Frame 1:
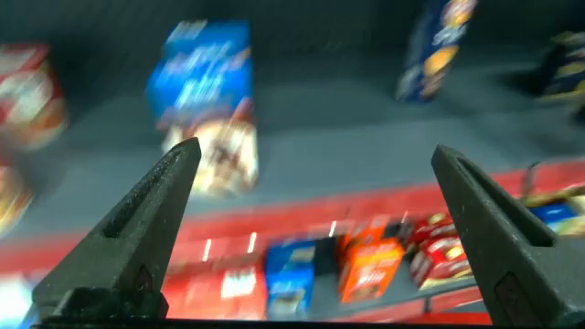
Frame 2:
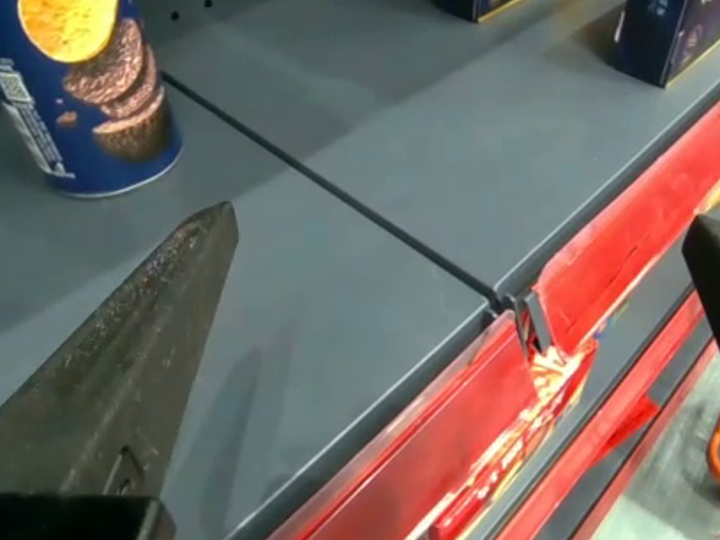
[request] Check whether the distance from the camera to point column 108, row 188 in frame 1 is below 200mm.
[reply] No.
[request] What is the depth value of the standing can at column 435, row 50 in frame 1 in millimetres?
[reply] The standing can at column 435, row 50 in frame 1 sits about 460mm away.
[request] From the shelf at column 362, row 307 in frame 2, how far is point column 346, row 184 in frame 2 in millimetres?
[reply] Looks like 74mm.
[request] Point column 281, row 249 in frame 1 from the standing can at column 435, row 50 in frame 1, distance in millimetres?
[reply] Just about 445mm.
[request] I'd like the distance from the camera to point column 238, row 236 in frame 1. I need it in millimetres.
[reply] Estimated at 333mm.
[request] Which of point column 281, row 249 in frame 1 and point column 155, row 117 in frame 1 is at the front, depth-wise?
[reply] That's point column 155, row 117 in frame 1.
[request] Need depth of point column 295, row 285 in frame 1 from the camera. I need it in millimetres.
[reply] Approximately 573mm.
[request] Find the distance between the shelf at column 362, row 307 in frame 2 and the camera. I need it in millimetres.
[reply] Looks like 230mm.
